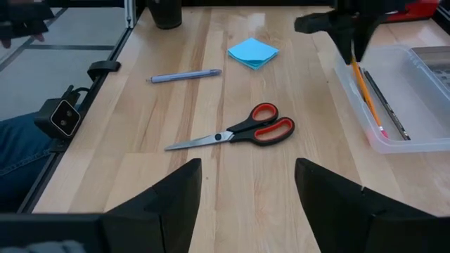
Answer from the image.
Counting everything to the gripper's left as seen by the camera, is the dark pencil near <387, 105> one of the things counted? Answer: no
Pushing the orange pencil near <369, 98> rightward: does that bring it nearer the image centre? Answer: no
